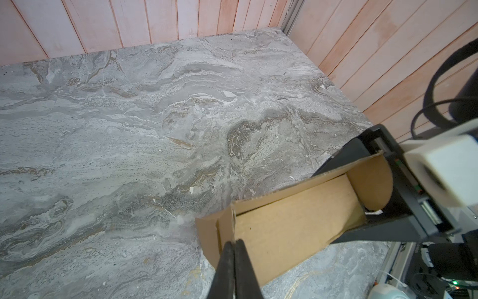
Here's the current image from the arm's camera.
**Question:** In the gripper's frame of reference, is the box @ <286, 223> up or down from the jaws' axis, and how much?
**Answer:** It's 2.1 cm down.

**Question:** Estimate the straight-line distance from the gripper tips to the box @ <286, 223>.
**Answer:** Around 5.8 cm to the box @ <286, 223>.

